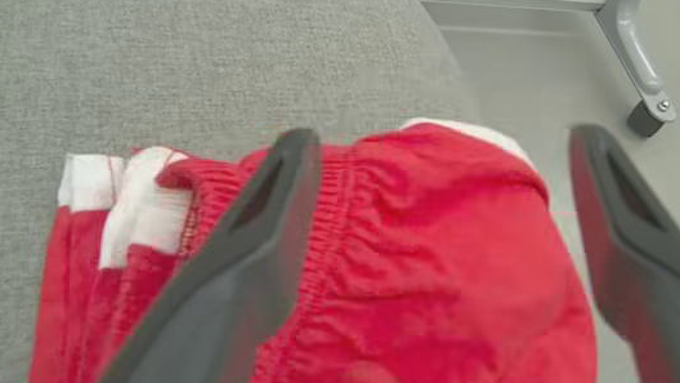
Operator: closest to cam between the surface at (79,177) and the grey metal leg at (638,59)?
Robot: surface at (79,177)
